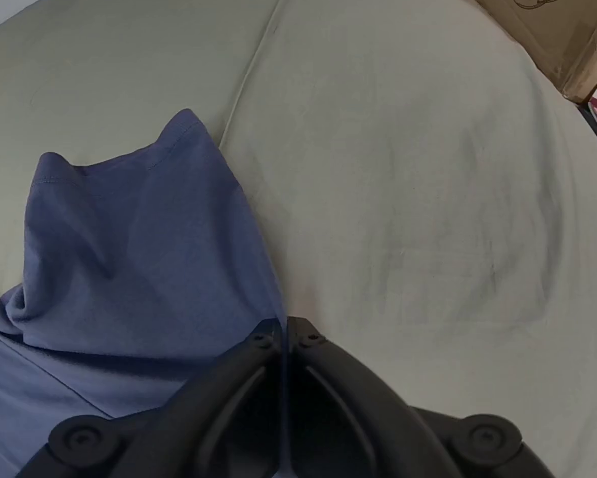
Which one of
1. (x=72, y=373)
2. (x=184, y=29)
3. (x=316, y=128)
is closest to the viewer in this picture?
(x=72, y=373)

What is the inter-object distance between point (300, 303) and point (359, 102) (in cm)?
14.5

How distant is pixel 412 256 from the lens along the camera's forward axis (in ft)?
0.49

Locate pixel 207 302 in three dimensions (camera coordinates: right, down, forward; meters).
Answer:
(-0.044, 0.031, 0.134)

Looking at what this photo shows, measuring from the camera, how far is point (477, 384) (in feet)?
0.41

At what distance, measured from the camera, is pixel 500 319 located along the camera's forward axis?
0.448ft

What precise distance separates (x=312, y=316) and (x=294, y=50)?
0.21 meters

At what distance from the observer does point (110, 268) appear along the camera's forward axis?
13.5 centimetres

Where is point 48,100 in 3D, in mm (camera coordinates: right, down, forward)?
(-250, -130, 189)

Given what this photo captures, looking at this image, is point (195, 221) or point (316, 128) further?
point (316, 128)

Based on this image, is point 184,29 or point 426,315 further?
point 184,29

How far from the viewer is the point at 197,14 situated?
23.8 centimetres

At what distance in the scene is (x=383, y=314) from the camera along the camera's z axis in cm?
13.7

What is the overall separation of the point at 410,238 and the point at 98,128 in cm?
23.2

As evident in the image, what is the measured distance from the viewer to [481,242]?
15.3cm

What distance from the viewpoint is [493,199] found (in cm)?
16.4

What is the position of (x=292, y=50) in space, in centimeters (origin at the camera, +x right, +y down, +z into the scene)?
(-0.3, -16.0, 21.0)

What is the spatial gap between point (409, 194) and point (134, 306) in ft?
0.54

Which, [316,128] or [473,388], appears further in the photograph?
[316,128]

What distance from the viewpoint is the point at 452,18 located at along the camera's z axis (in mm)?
265

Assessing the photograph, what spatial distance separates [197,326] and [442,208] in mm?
151

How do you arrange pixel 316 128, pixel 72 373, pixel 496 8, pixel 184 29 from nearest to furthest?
pixel 72 373 < pixel 316 128 < pixel 184 29 < pixel 496 8

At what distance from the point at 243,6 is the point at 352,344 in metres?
0.34
